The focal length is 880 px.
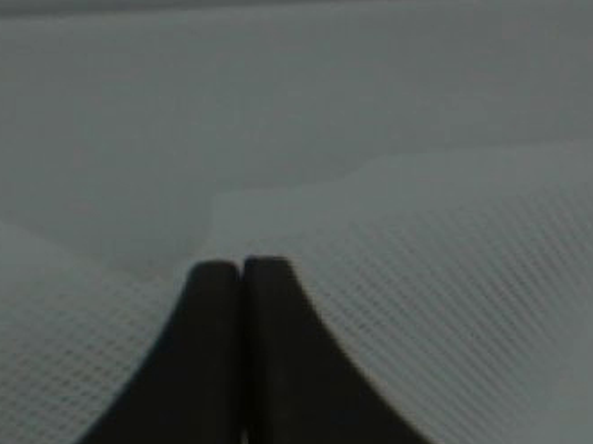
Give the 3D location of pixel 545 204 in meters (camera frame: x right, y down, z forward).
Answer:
(0.041, -0.003, 0.149)

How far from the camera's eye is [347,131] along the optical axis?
12.1cm

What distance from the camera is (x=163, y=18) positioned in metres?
0.100

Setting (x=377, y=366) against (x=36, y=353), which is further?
(x=377, y=366)

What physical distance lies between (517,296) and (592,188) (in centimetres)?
2.3

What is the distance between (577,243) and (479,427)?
43 millimetres

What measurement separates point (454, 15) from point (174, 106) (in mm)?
40

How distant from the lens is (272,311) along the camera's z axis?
0.103m

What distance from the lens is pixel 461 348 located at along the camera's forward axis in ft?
0.527

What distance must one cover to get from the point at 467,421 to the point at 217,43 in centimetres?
10.0

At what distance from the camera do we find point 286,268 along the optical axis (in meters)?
0.115

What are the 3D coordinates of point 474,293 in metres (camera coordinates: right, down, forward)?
(0.030, 0.012, 0.153)

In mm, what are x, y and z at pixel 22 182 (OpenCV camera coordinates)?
(-33, -5, 104)

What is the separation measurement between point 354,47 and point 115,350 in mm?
53

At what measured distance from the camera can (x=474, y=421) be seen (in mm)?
175

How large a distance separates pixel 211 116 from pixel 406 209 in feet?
0.125

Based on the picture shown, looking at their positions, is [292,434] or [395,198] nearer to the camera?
[292,434]

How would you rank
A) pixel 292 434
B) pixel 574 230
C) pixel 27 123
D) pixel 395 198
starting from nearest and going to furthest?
pixel 292 434 → pixel 27 123 → pixel 395 198 → pixel 574 230

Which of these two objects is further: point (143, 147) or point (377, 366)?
point (377, 366)

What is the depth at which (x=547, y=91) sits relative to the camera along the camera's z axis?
0.134 meters

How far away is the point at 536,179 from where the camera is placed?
14.4 centimetres

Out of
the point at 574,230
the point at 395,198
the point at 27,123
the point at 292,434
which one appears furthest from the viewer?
the point at 574,230

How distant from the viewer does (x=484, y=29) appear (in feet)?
0.399
